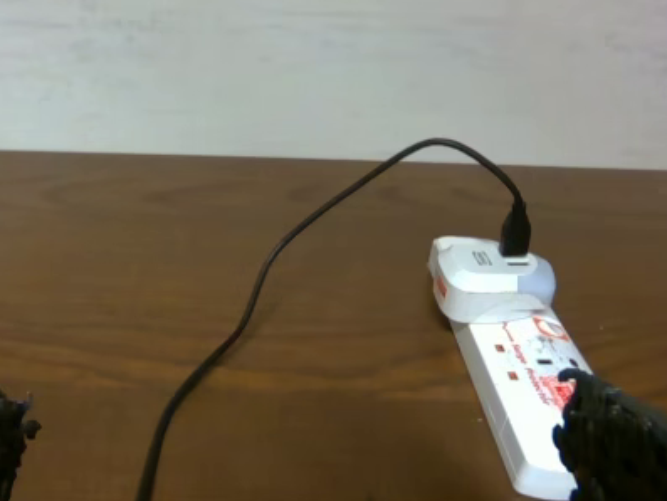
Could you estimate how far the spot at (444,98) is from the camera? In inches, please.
23.6

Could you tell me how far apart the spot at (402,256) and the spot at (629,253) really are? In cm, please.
19.7

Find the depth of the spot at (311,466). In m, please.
0.280

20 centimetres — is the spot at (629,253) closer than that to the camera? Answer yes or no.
no

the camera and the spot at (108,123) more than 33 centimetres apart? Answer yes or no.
yes

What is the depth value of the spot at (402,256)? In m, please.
0.449

